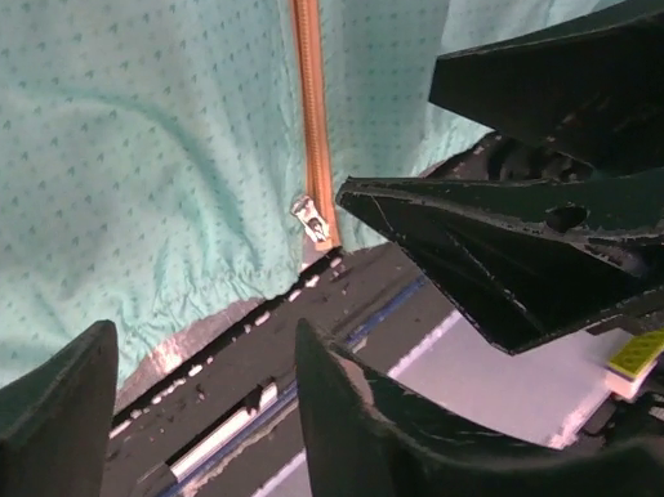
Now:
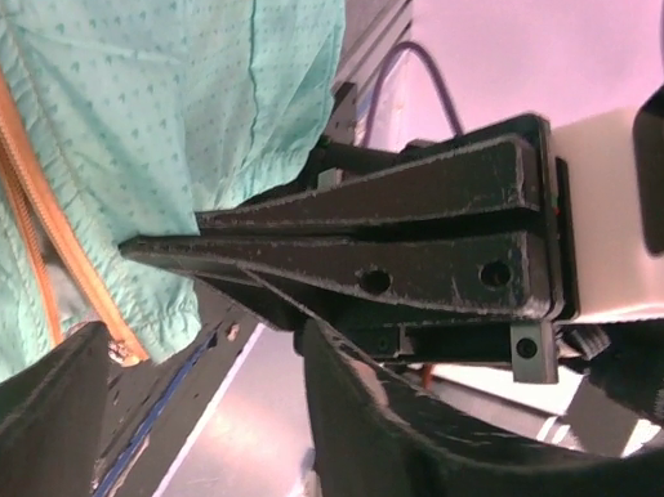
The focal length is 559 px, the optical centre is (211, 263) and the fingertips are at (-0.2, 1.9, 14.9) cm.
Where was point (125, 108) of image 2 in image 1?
[420, 21]
